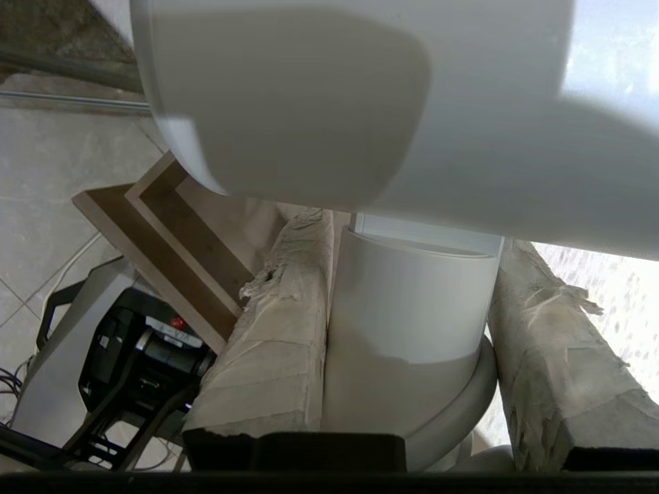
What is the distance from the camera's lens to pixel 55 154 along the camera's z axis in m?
1.119

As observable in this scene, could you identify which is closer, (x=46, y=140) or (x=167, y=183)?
(x=167, y=183)

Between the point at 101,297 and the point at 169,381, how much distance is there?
0.719 ft

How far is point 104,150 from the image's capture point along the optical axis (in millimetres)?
1107

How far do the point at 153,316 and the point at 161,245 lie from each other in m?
0.258

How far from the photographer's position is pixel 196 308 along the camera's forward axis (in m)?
0.698

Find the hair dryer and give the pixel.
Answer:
(365, 123)

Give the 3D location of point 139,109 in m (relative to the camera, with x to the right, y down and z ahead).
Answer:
(-0.428, -0.310, 1.046)

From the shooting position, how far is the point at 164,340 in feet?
3.095

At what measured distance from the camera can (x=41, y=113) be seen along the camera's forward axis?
1099 mm

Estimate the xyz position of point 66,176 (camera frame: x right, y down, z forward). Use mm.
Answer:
(-629, -169, 1127)

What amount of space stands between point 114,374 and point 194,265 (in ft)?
1.200

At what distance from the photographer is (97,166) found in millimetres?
1117

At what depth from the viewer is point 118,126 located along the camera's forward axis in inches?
42.94

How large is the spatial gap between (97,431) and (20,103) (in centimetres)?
74.6

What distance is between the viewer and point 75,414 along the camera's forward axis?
3.131 feet

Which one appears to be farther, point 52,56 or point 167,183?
point 52,56
